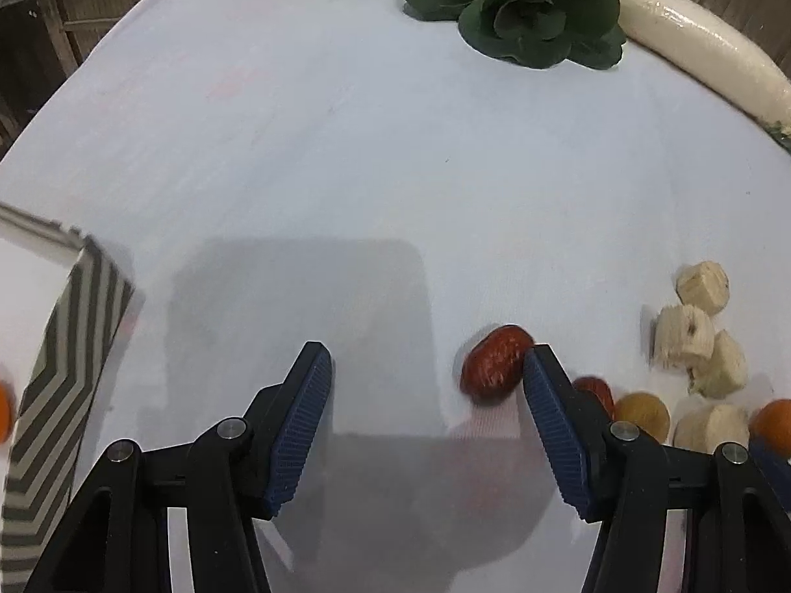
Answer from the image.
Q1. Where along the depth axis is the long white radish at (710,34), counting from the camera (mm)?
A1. About 248 mm.

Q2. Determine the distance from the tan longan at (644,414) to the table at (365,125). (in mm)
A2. About 168 mm.

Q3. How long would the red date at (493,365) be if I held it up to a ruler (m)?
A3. About 0.029 m.

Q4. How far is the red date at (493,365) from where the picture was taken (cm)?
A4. About 12.3 cm.

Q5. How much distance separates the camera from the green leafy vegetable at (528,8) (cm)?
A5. About 23.5 cm.

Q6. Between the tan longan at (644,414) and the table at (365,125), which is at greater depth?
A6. The table.

